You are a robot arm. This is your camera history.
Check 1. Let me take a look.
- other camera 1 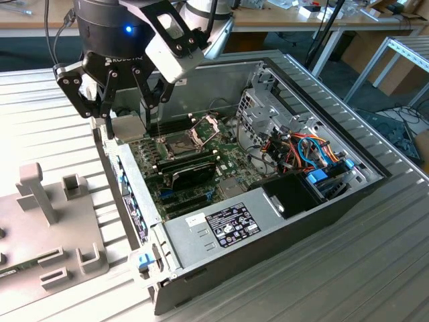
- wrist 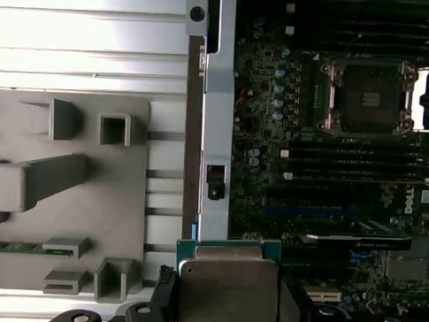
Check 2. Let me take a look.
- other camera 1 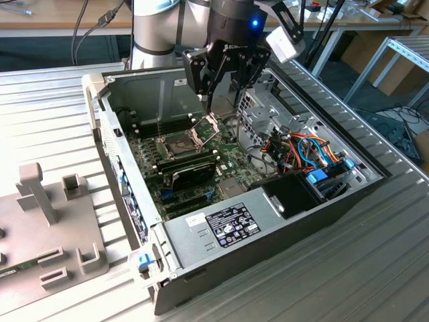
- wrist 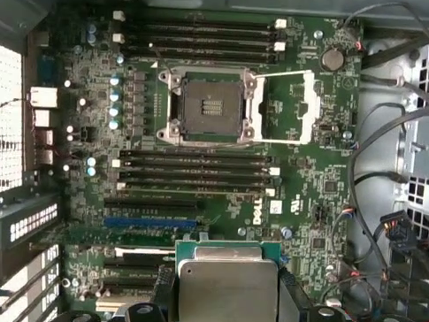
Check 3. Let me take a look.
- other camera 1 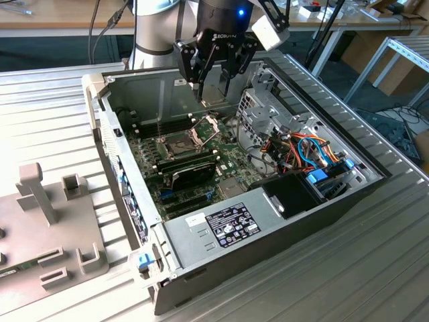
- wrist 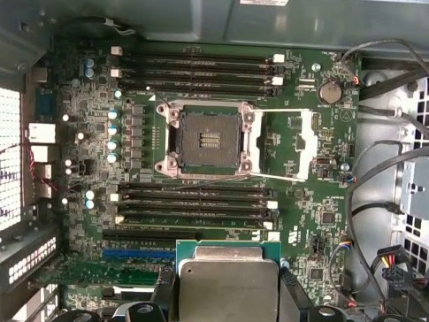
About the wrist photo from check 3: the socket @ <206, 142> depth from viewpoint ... 33.9 centimeters
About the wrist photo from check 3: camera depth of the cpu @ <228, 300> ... 14.8 centimeters
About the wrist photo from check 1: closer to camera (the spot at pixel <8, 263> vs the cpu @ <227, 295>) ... the cpu @ <227, 295>
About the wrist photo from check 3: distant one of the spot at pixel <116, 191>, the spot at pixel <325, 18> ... the spot at pixel <116, 191>
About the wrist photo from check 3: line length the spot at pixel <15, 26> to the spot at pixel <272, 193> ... 24.3 centimeters
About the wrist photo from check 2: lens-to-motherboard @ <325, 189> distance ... 35.0 centimeters
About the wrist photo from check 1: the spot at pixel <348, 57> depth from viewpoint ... 34.4 centimeters
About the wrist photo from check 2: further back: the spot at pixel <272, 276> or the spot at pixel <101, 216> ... the spot at pixel <101, 216>
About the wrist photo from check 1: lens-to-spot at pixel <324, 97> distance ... 34.6 centimeters
